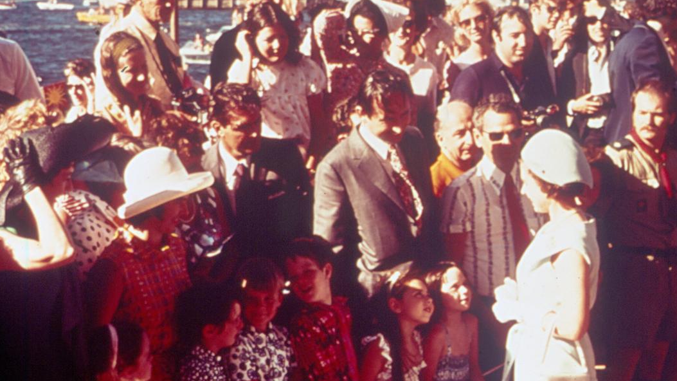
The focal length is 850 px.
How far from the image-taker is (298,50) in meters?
4.73

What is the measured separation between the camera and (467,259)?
403cm

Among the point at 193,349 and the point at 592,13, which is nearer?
the point at 193,349

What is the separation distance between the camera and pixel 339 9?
5361mm

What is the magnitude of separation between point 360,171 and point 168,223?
993 mm

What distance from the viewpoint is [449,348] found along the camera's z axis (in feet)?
12.5

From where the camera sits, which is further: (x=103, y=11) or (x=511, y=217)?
(x=103, y=11)

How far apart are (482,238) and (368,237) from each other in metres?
0.56

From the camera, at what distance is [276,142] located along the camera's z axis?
404 cm

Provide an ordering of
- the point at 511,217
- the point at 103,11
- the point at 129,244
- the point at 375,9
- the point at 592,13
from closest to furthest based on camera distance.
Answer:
the point at 129,244 → the point at 511,217 → the point at 375,9 → the point at 592,13 → the point at 103,11

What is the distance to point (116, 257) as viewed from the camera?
3.10 meters

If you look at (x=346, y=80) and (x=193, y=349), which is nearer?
(x=193, y=349)

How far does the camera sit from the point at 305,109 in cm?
474

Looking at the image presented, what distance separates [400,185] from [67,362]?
5.63 ft

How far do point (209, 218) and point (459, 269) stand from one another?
45.1 inches

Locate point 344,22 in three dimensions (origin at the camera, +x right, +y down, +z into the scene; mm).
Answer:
(39, -1026, 5198)

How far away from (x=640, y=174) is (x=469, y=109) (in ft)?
3.07

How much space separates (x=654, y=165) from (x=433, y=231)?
4.03 ft

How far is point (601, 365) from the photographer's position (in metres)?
4.54

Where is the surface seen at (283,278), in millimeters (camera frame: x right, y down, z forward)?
(-229, 371, 3537)

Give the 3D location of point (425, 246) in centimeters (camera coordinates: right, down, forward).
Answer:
(41, 27, 400)

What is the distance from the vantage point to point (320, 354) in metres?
3.49

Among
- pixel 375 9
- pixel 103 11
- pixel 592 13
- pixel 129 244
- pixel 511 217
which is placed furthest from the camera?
pixel 103 11
